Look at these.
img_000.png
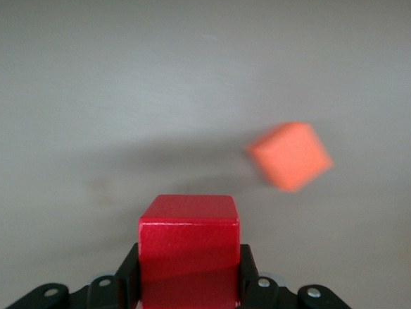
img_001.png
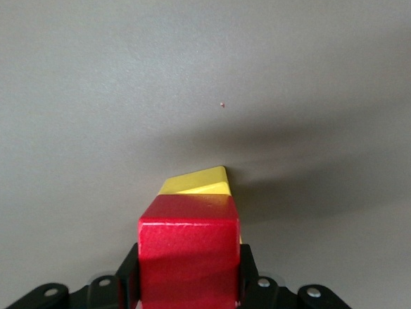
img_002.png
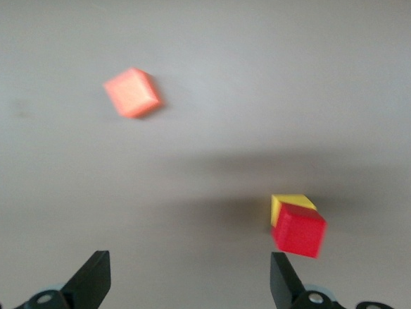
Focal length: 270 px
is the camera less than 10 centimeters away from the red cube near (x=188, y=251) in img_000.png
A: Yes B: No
B: No
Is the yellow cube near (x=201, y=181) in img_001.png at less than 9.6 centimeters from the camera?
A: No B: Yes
A: No
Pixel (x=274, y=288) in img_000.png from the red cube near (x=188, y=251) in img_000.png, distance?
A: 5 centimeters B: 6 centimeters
A: 5 centimeters
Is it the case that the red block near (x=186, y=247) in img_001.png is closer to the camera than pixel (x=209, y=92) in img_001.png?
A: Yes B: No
A: Yes
